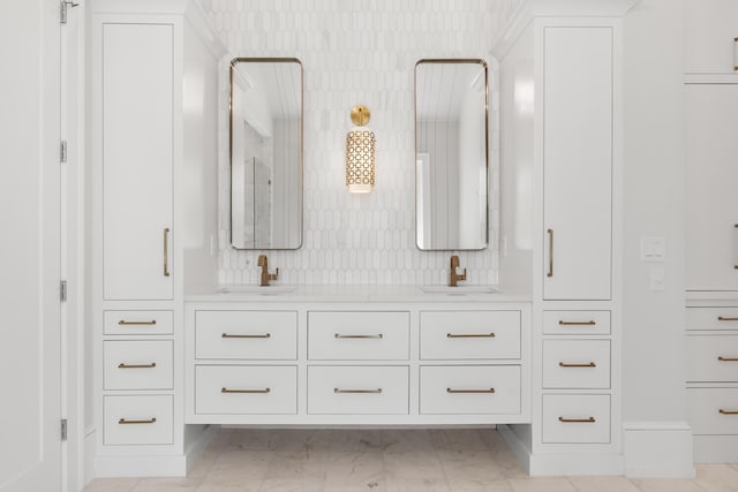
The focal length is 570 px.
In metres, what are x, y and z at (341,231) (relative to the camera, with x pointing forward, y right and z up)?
(3.70, -0.18, 0.10)

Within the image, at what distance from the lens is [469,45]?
3.70 meters

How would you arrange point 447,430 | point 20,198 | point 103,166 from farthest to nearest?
1. point 447,430
2. point 103,166
3. point 20,198

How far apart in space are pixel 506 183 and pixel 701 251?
114 cm

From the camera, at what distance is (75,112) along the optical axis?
107 inches

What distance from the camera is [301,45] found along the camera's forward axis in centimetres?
370

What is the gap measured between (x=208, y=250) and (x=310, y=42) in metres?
1.50

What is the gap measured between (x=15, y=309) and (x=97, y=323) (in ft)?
2.02

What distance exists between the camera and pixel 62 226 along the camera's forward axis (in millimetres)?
2641

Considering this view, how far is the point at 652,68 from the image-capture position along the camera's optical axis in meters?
3.00

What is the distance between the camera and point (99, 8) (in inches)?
113

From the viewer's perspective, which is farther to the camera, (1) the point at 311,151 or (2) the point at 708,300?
(1) the point at 311,151

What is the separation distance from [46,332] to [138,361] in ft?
1.69

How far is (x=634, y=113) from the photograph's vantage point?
299cm

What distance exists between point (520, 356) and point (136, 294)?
2.01 meters

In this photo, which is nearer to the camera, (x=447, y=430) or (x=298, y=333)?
(x=298, y=333)

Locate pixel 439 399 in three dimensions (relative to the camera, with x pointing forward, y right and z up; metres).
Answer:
(2.97, 0.37, -0.80)

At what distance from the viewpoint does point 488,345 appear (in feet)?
9.77

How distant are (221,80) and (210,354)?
1.79 metres

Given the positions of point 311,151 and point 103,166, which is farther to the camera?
point 311,151

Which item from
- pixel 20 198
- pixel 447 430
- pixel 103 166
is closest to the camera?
pixel 20 198

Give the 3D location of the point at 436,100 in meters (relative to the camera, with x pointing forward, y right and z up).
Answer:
(3.67, 0.43, 0.94)

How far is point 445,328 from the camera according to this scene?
299cm
